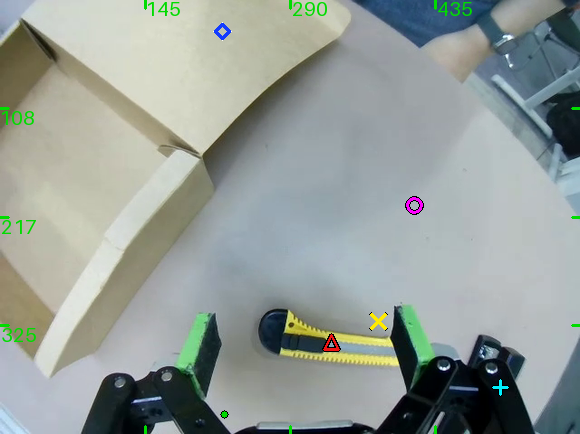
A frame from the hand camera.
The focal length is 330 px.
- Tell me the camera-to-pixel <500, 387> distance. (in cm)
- Maybe 7.6 cm.
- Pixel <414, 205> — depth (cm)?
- Pixel <414, 205> sits about 28.6 cm away.
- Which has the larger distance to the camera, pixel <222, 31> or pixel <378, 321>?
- My answer is pixel <378, 321>.
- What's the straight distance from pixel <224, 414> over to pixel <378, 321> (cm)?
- Looks like 15.7 cm.
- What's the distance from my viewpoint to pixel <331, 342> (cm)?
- The camera is 25.5 cm from pixel <331, 342>.
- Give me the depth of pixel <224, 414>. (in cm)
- Roughly 24.4 cm from the viewpoint.
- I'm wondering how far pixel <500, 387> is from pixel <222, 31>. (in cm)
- Approximately 26.7 cm.
